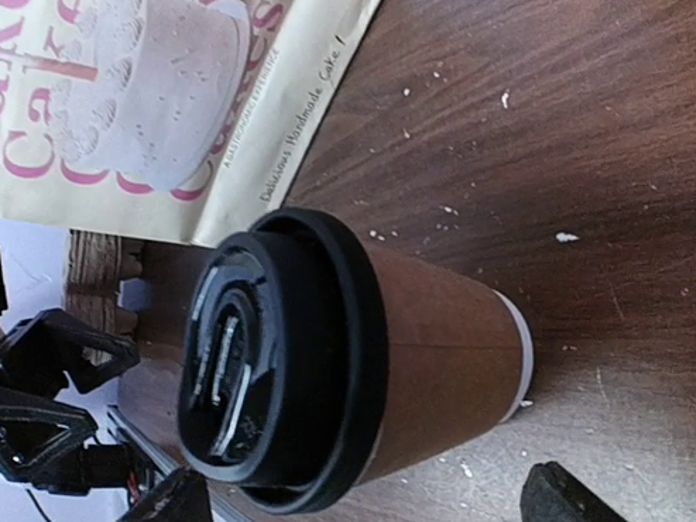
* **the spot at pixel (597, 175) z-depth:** 0.16 m
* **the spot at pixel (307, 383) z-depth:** 0.10 m
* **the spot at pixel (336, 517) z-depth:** 0.24 m
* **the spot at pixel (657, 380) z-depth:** 0.13 m
